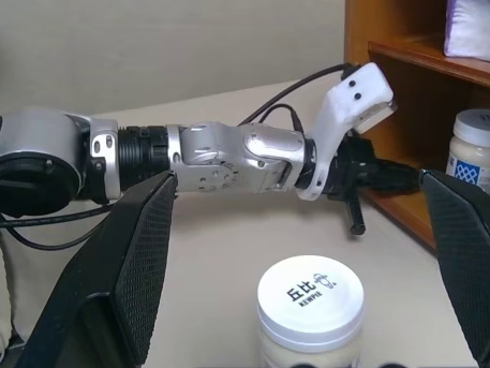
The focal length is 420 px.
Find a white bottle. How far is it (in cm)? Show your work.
Position in the image: (309, 294)
Edge pixels: (258, 313), (362, 313)
Size in the image = 362 − 258 = 104 px
Physical size ≈ 5.3 cm
Distance = focal length × physical size / size in the image = 420 × 5.3 / 104 = 21.4 cm
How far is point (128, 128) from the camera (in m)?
0.337
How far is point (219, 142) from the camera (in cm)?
33.9
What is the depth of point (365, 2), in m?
0.391
